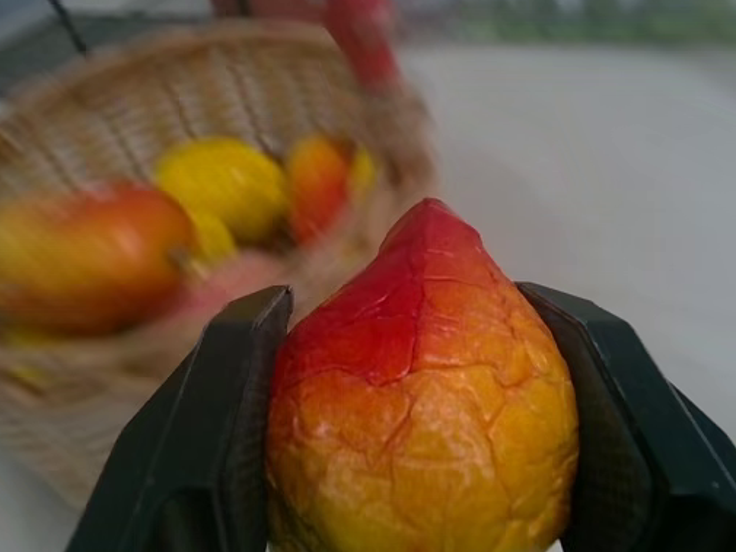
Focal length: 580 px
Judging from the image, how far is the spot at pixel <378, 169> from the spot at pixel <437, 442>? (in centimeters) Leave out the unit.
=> 13.5
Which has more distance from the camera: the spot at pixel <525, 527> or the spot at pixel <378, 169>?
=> spot at pixel <378, 169>
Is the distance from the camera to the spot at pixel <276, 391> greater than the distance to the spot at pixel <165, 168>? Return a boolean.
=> False
